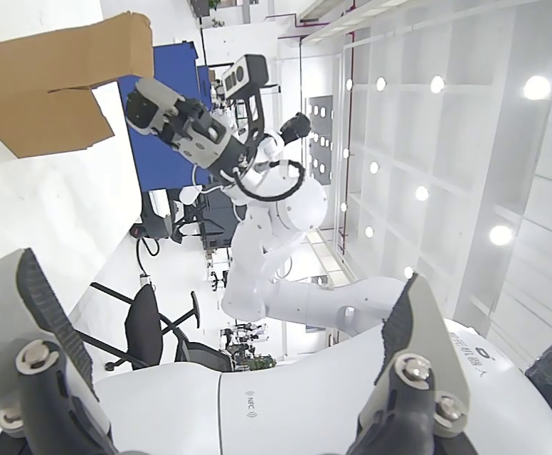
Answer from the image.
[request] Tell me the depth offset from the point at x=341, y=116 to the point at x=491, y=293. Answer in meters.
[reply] -2.27
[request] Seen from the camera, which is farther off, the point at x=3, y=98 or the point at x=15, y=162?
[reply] point at x=15, y=162
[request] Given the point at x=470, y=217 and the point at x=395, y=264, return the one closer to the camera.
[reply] point at x=470, y=217
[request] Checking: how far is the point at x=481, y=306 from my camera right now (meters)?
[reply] 4.65
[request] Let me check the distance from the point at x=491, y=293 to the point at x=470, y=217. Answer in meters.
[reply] 1.02
